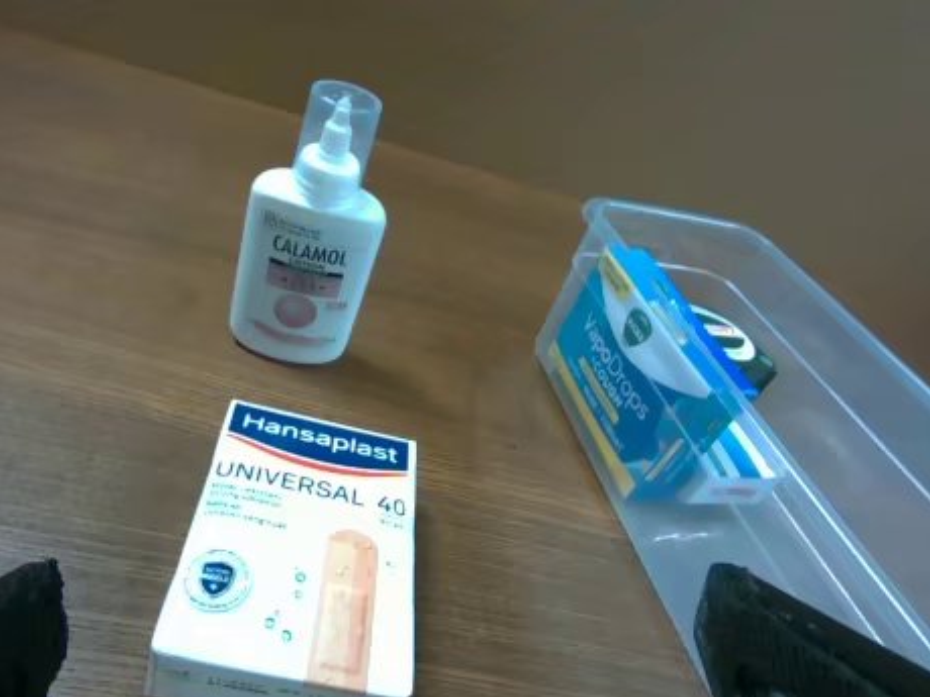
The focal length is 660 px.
In gripper-forward terms, how far away is the bottle from the tips in millimetres?
The bottle: 215 mm.
Quick one: fingertip distance to the white Hansaplast box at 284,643 in millimetres?
The gap is 124 mm.
How far must I push the gripper forward so the fingertips line up with the container at 884,534 in millimetres?
I'd say 166 mm.
